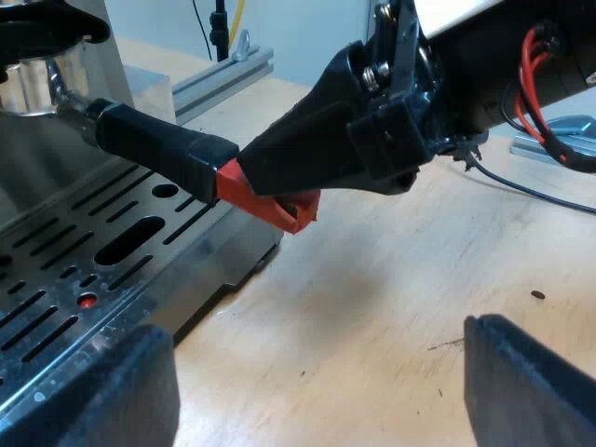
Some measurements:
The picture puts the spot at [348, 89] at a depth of 20.3 centimeters.
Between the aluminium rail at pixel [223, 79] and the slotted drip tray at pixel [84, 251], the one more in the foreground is the slotted drip tray.
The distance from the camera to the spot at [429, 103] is 18.1 centimeters.
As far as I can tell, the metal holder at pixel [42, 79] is 28.0 centimeters from the camera.
